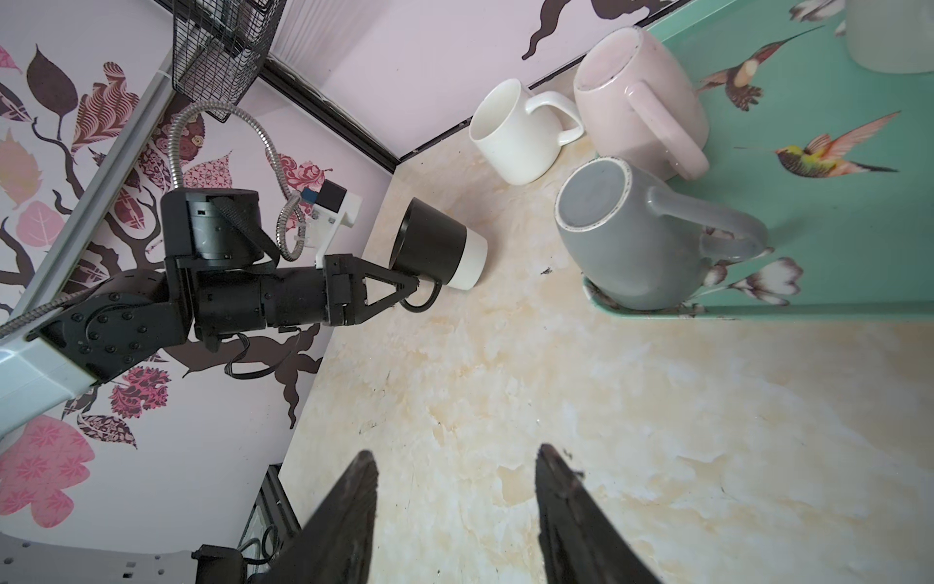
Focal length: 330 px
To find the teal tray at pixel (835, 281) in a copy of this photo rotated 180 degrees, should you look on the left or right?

Left.

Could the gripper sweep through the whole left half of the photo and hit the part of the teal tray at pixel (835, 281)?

No.

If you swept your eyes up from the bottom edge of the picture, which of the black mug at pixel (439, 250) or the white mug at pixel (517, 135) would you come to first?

The black mug.

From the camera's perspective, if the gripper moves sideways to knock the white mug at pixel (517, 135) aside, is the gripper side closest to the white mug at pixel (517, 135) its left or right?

Right.

